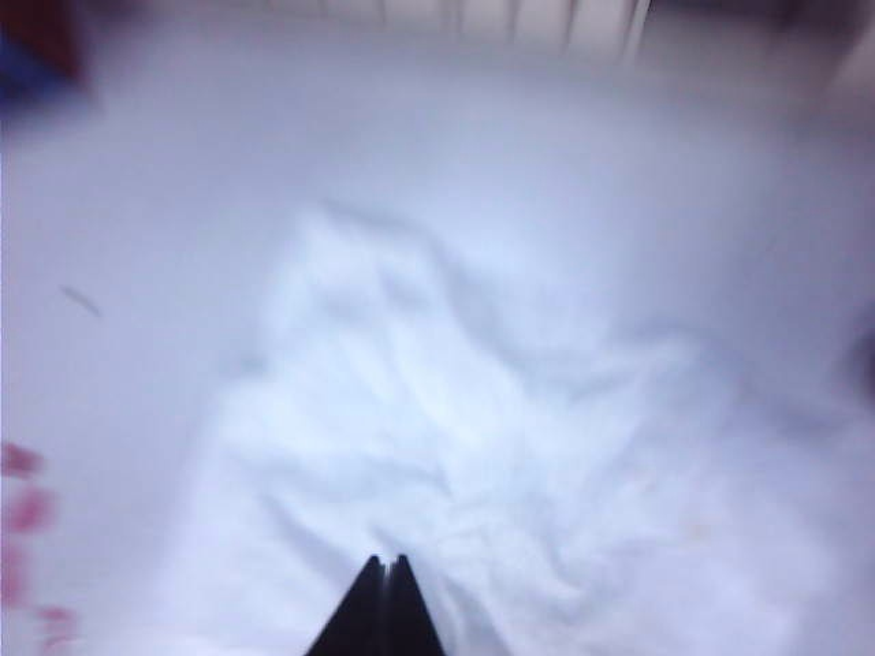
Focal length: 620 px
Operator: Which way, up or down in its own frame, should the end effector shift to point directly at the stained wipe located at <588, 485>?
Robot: down
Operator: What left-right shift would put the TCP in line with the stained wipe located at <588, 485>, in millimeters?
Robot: right 52 millimeters
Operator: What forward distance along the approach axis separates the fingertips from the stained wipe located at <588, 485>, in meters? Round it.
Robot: 0.08 meters
